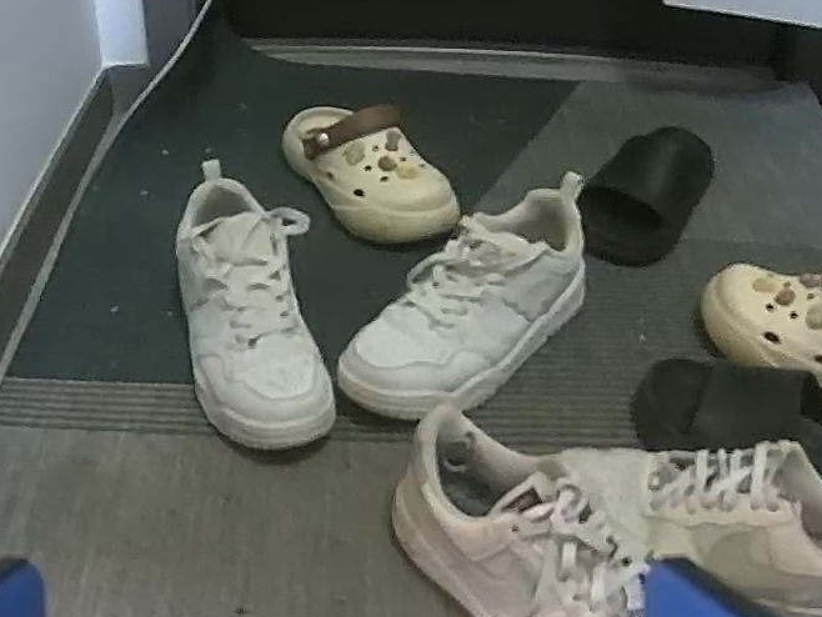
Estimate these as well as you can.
Prompt: In the camera image, the black slide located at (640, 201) is absent from which side of the white sneaker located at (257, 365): right or left?
Response: left

Prompt: Which side of the frame, right or left, would you cut away to lose the shoe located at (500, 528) while keeping the white sneaker?
Response: right

Prompt: If someone who confuses left with right were asked to point at the object on the right here, which would they point at, the black slide or the shoe?
Response: the shoe

Prompt: If fog creeps into the image from the bottom edge, which of the black slide or the white sneaker is swallowed first?
Response: the white sneaker

Prompt: If a function returns true when its first argument is farther from the camera, does `check(the black slide, the shoe)` return true?
Response: yes

